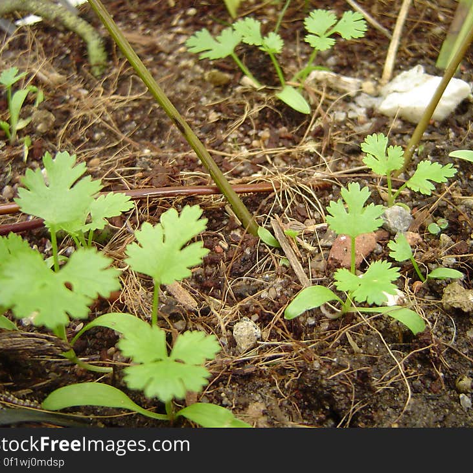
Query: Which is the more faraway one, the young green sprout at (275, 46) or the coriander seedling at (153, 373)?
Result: Farther: the young green sprout
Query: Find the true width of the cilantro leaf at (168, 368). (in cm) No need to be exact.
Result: Somewhere near 2cm.
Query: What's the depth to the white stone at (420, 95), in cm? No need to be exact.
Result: I'd say 24cm.
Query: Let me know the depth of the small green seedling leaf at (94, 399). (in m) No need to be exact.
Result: The camera is 0.18m from the small green seedling leaf at (94, 399).
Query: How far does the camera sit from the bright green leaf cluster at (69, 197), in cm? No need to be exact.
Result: About 18cm from the camera.
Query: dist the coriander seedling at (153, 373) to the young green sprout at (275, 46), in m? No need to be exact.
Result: My estimate is 0.13m.
